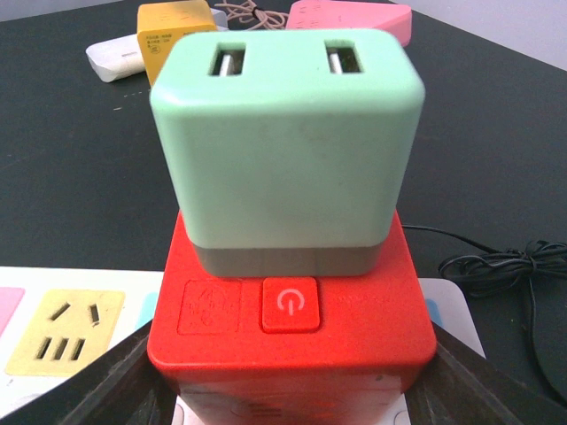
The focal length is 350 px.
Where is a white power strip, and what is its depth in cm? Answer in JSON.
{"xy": [140, 285], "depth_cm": 14.5}
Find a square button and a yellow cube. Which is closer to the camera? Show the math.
Square button: at (290, 298), depth ≈ 7.4 cm
Yellow cube: at (164, 22), depth ≈ 26.2 cm
Comparison: 7.4 < 26.2
Closer to the camera: square button
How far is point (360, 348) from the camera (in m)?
0.068
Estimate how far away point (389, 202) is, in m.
0.061
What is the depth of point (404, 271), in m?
0.079
